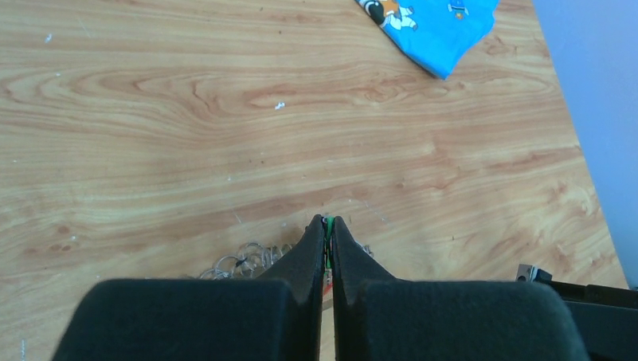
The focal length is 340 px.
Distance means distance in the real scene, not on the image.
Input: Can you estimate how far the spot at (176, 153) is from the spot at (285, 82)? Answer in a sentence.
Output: Measured in 3D, the distance from the spot at (285, 82) to the spot at (176, 153) is 0.116 meters.
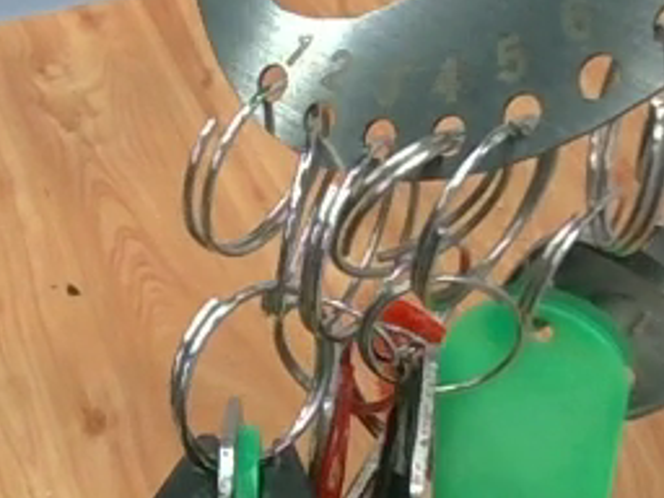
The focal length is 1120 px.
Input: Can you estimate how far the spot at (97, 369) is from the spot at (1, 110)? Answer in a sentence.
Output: Measured in 3D, the distance from the spot at (1, 110) to the spot at (97, 369) is 0.223 meters.
